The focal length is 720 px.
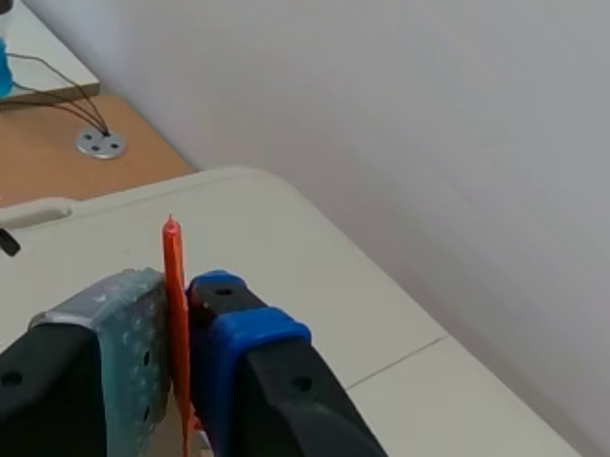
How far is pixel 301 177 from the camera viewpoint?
92.0 cm

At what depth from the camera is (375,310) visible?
0.630m

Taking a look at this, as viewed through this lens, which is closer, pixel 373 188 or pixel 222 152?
pixel 373 188

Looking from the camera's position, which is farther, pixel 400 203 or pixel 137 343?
pixel 400 203

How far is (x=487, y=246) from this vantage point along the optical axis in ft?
2.465

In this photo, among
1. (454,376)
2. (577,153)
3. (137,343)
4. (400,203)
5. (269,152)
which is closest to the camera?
(137,343)

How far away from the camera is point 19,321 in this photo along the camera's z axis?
515 millimetres

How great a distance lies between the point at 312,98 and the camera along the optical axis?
86.8 cm

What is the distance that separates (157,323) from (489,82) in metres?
0.630

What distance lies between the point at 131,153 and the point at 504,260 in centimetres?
58.0

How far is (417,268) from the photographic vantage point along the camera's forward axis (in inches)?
32.53

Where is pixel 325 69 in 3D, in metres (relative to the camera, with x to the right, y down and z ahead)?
(0.021, -0.180, 0.840)

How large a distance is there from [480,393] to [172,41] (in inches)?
26.66

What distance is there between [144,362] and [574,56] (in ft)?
1.977

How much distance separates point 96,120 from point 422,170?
562mm

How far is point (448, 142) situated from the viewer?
750mm

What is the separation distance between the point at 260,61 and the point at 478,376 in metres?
0.495

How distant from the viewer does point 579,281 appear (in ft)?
2.257

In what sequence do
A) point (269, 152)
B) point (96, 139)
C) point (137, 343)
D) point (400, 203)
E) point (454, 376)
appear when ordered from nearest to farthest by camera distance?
point (137, 343), point (454, 376), point (400, 203), point (269, 152), point (96, 139)

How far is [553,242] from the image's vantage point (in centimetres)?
69.7

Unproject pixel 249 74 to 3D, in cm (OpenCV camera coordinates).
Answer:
(-7.2, -19.5, 93.5)

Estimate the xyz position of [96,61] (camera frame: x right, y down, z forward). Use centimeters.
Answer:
(-34.6, -27.6, 119.3)
